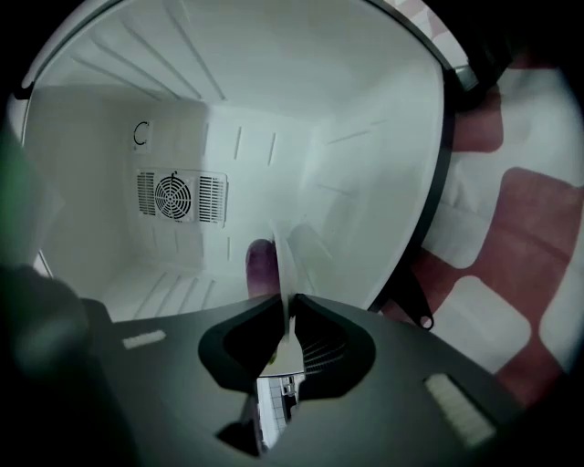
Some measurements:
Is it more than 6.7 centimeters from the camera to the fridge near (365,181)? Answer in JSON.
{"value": true}
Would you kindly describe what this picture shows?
A dark gripper holds something thin and white inside an open white fridge-like compartment with a round fan vent, where a purple eggplant-like object lies, with a red and white checkered cloth outside.
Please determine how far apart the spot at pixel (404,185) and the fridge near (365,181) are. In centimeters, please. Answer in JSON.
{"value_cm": 3.9}
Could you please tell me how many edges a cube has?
A cube has twelve edges.
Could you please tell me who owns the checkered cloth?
I'm sorry, but I can't tell who owns it from a photo.
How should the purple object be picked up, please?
Gently, to avoid bruising it.
